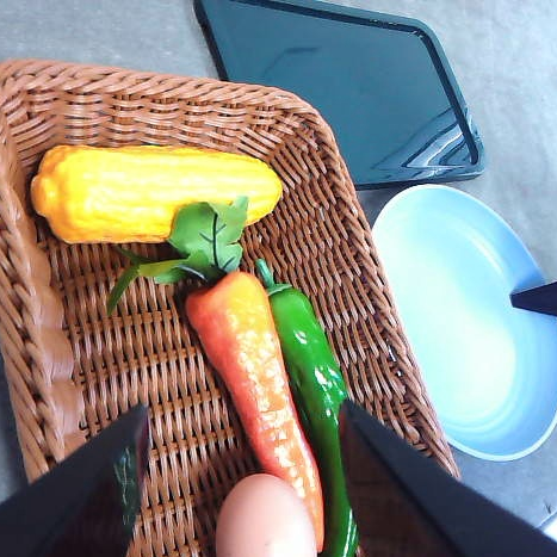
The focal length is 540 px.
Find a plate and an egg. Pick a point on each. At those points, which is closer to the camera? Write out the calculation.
Plate: pixel (489, 354), depth ≈ 42.9 cm
Egg: pixel (264, 536), depth ≈ 23.2 cm
Comparison: 23.2 < 42.9
Closer: egg
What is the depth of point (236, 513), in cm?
24.1
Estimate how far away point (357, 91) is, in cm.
44.3
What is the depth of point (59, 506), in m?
0.082
